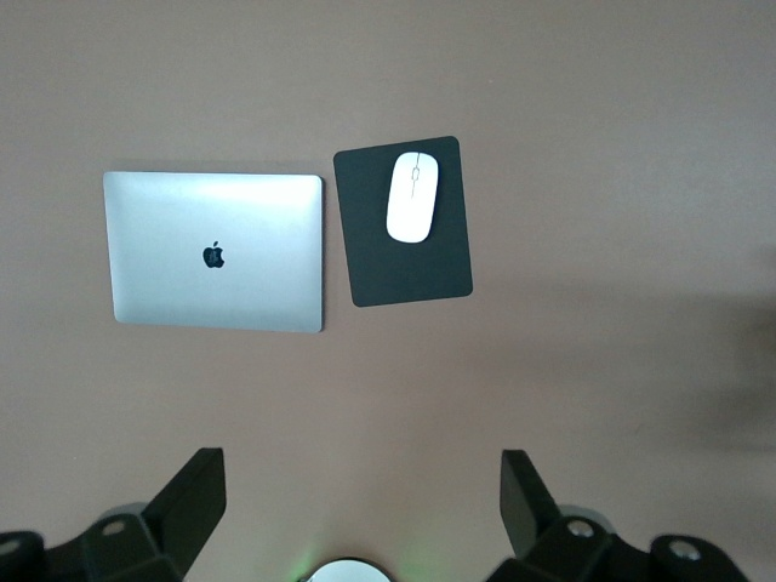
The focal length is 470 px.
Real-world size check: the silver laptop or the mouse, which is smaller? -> mouse
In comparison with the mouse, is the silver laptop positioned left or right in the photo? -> left
